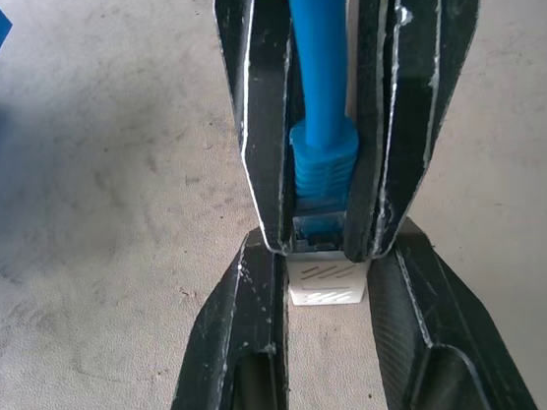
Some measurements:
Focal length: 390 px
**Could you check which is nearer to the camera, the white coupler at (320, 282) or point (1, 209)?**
white coupler at (320, 282)

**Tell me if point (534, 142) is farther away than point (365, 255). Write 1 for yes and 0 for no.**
1

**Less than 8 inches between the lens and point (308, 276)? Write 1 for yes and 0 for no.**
1

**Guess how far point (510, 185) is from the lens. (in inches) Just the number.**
4.6

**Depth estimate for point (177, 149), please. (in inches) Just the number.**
5.5

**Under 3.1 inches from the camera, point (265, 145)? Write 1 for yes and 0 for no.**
1

